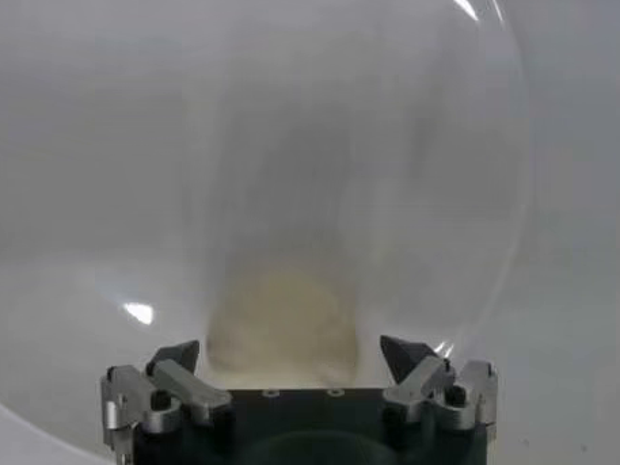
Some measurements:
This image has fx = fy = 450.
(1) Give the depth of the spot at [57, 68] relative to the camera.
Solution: about 20.7 cm
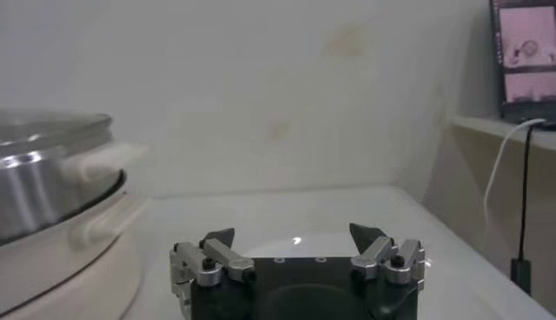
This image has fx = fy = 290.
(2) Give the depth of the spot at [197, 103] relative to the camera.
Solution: about 61.0 cm
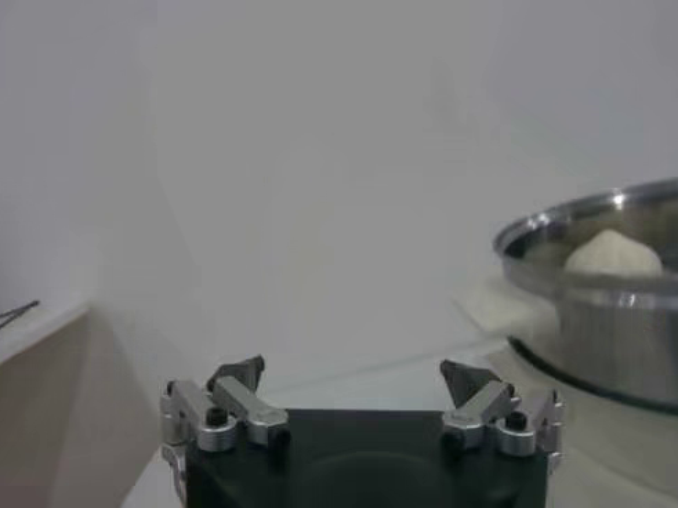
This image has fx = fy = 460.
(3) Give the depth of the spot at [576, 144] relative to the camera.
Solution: about 62.0 cm
